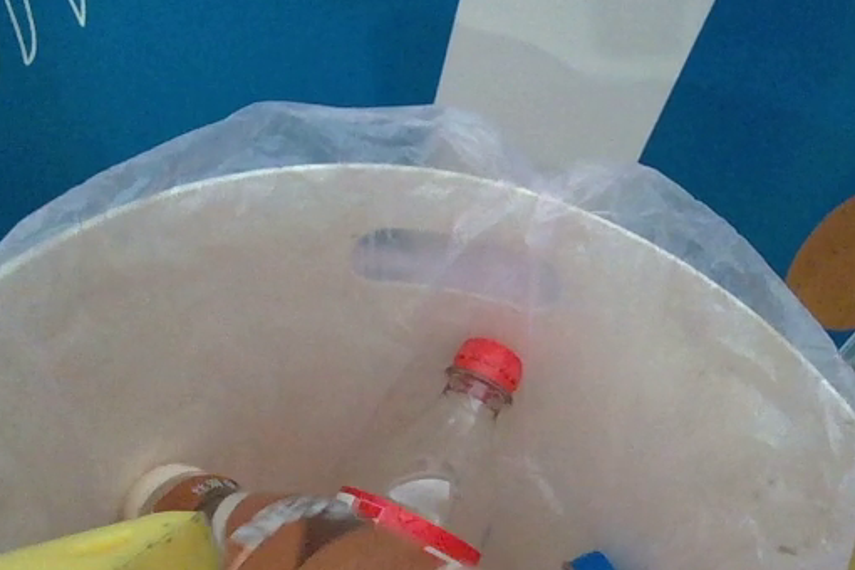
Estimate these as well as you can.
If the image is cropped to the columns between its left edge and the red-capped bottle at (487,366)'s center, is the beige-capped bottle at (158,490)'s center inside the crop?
yes

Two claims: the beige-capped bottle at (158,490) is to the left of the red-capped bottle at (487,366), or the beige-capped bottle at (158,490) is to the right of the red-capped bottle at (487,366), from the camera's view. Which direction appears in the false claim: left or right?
right

